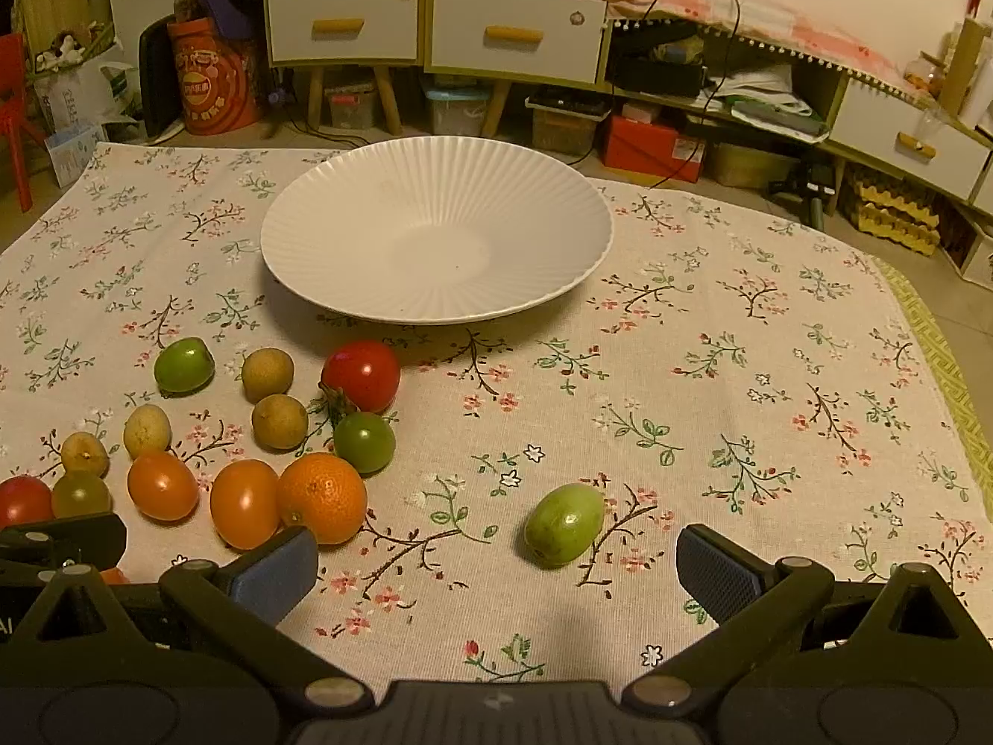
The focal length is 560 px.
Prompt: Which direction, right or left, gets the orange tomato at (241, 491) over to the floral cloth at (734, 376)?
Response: right

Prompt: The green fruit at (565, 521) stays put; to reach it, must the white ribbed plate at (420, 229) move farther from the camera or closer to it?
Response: closer

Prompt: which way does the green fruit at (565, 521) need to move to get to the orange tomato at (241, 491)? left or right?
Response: left

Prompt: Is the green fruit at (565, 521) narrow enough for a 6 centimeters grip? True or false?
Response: true

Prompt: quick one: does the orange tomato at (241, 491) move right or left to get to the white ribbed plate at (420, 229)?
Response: right

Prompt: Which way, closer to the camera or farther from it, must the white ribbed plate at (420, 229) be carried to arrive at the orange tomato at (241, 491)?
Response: closer

